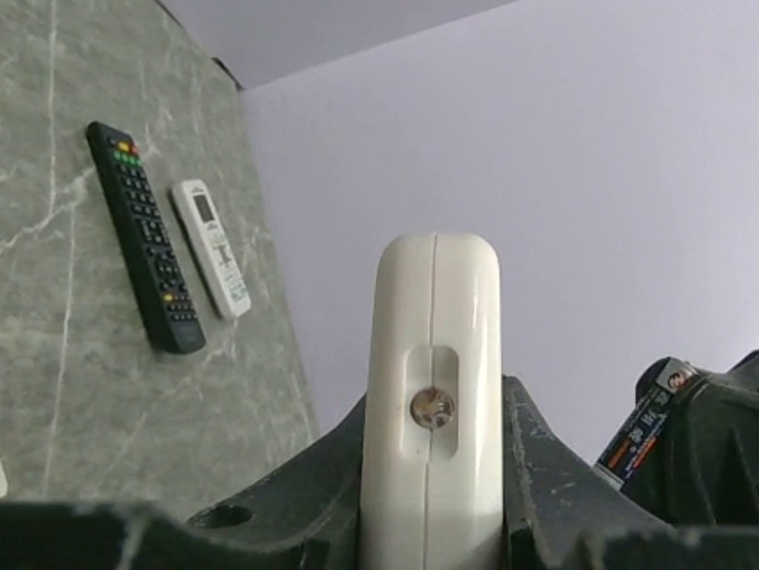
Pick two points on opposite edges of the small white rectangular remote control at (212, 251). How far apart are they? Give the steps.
Physical size ~ 12.9 cm
Edge pixels: (184, 182), (238, 315)
Size in pixels = sqrt((238 - 184)**2 + (315 - 182)**2) = 144 px
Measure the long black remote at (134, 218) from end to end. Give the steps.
Physical size ~ 18.5 cm
Edge pixels: (99, 122), (182, 351)
Size in pixels = sqrt((182 - 99)**2 + (351 - 122)**2) = 244 px
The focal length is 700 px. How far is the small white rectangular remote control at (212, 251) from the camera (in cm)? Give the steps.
Depth = focal length * physical size / size in pixels = 700 * 12.9 / 144 = 62.7 cm
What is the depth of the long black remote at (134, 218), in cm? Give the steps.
Depth = focal length * physical size / size in pixels = 700 * 18.5 / 244 = 53.1 cm
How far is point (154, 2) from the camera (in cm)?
72.6
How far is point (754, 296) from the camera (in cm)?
84.7
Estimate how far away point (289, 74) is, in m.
0.944
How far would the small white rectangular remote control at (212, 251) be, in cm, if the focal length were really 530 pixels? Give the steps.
Depth = focal length * physical size / size in pixels = 530 * 12.9 / 144 = 47.5 cm
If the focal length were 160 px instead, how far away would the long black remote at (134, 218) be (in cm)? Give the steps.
Depth = focal length * physical size / size in pixels = 160 * 18.5 / 244 = 12.1 cm
